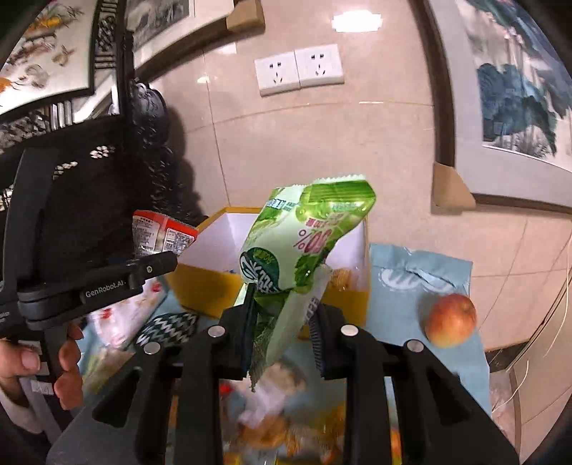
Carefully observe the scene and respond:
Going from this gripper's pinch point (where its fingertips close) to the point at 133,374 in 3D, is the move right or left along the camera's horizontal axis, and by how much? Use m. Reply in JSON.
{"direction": "left", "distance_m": 0.047}

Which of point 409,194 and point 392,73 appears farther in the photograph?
point 409,194

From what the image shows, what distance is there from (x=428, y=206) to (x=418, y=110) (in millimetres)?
201

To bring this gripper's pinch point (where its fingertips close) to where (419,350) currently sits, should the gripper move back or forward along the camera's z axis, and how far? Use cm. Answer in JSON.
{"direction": "back", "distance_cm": 7.4}

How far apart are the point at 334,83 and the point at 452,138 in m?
0.245

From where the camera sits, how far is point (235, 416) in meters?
0.199

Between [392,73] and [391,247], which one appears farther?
[391,247]

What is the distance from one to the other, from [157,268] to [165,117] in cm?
40.2

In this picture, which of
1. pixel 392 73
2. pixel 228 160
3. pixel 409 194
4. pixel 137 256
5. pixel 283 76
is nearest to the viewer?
pixel 137 256

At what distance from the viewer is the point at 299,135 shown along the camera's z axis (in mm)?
413

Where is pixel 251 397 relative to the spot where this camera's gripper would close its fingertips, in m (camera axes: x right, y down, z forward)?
(-0.037, 0.146, 0.065)

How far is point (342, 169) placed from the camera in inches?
16.50

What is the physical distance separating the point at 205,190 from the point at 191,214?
0.082 m

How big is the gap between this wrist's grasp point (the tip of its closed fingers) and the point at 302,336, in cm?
20.2

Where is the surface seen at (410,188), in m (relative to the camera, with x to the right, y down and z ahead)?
(0.261, -0.092, 0.389)

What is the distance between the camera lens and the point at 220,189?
53.2 cm

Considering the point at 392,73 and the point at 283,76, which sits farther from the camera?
the point at 283,76

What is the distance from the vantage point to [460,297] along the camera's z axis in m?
0.219

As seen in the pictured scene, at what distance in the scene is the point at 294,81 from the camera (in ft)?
1.164

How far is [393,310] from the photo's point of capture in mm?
320

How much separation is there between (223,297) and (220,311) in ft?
0.141

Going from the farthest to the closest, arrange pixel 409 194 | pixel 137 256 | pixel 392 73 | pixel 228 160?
pixel 228 160
pixel 409 194
pixel 392 73
pixel 137 256

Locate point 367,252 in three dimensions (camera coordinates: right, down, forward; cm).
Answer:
(11.7, 2.6, 28.9)

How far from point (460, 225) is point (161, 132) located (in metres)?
0.713

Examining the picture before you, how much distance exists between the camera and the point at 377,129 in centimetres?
35.8

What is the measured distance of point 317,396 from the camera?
218mm

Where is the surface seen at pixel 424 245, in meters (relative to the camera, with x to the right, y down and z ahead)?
(0.326, 0.027, 0.432)
